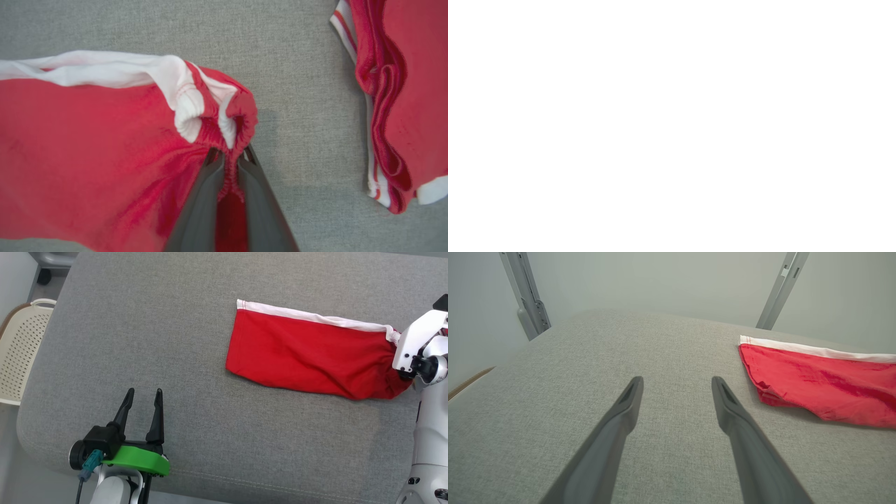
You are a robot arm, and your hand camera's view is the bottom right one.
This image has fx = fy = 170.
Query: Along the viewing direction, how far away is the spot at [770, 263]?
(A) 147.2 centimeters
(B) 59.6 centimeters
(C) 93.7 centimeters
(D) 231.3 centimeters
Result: (B) 59.6 centimeters
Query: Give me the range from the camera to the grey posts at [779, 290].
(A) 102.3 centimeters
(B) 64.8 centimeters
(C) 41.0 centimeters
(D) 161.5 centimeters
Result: (B) 64.8 centimeters
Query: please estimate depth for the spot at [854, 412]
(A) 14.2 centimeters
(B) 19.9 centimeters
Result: (B) 19.9 centimeters
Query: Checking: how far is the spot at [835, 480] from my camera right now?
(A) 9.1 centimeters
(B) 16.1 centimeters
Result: (B) 16.1 centimeters
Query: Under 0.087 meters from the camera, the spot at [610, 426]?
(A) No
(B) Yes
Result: (B) Yes
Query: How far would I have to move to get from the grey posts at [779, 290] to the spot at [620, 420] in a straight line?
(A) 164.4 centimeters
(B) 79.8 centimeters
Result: (B) 79.8 centimeters
